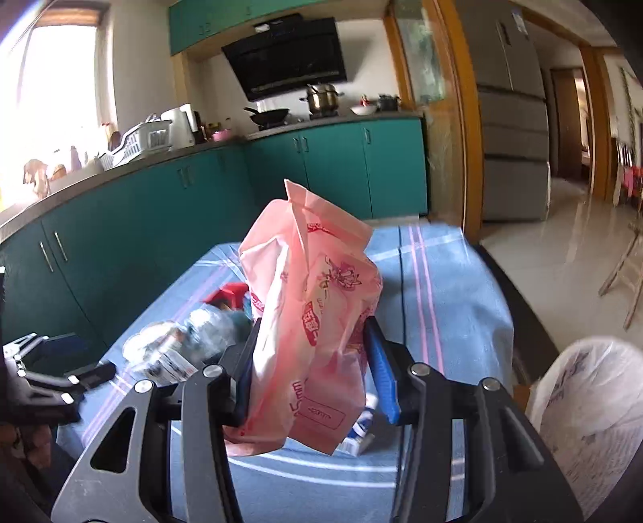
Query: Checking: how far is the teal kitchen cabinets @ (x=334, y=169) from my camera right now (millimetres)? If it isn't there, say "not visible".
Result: 1621 millimetres
